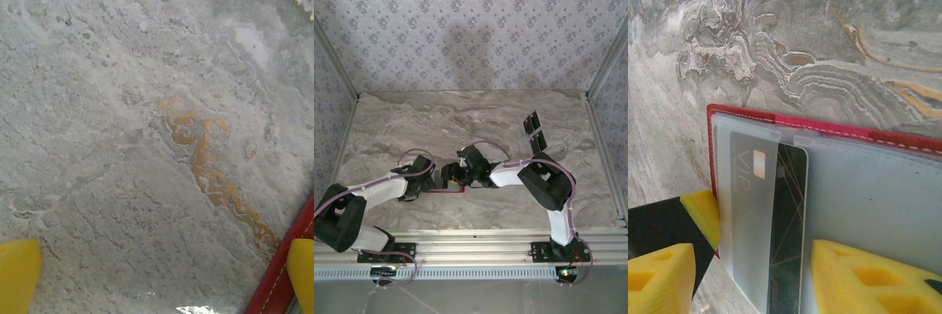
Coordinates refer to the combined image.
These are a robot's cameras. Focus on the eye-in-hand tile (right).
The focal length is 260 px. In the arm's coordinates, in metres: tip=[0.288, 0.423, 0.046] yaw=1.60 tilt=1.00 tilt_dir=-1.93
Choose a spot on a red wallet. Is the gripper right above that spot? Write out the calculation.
Red wallet: pixel (887, 190)
Going straight down, the gripper lands at: (795, 239)
Error right in the image ≈ 0.035 m
Error up in the image ≈ 0.027 m
Image right, in the arm's axes = (cos(yaw), sin(yaw)) = (cos(1.60), sin(1.60)) = (-0.029, 1.000)
Image up, in the arm's axes = (-sin(yaw), cos(yaw)) = (-1.000, -0.029)
Move = error right · image right + error up · image up = 0.035 · (-0.029, 1.000) + 0.027 · (-1.000, -0.029) = (-0.028, 0.034) m
Goal = tip + move = (0.288, 0.423) + (-0.028, 0.034) = (0.260, 0.457) m
Distance to move = √((-0.028)² + 0.034²) = 0.044 m
Lined up (within 0.02 m)? 0.044 ≥ 0.02, so no
